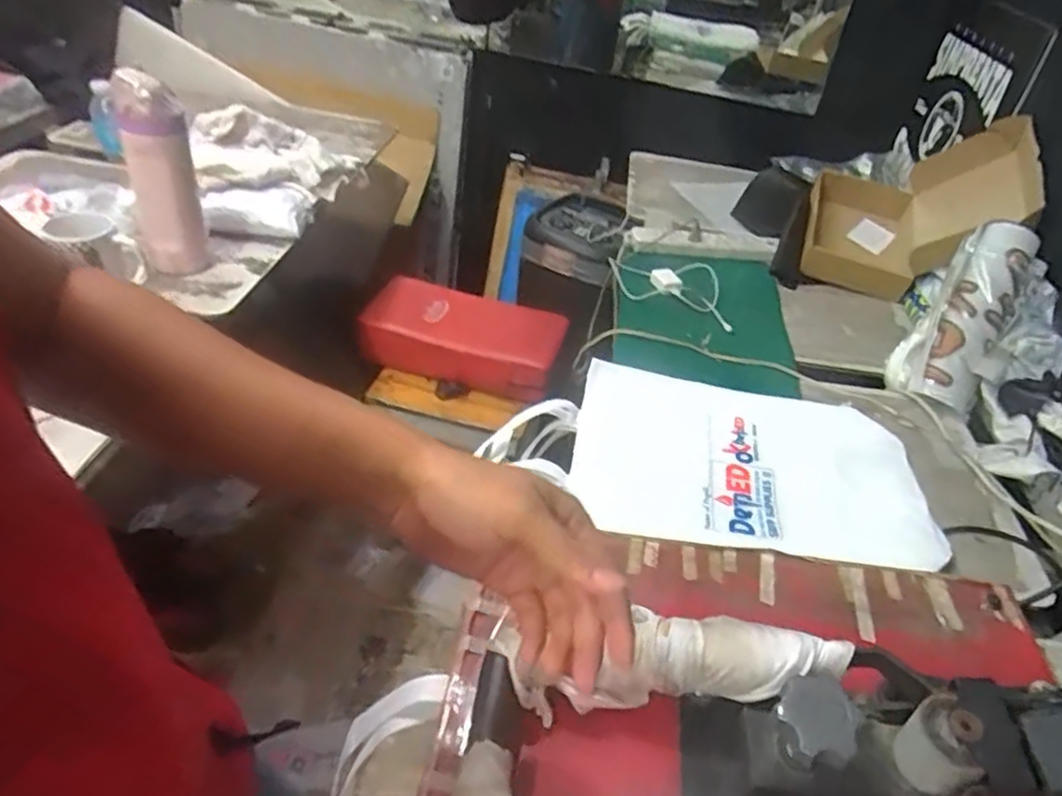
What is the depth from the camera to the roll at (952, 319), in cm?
117.8
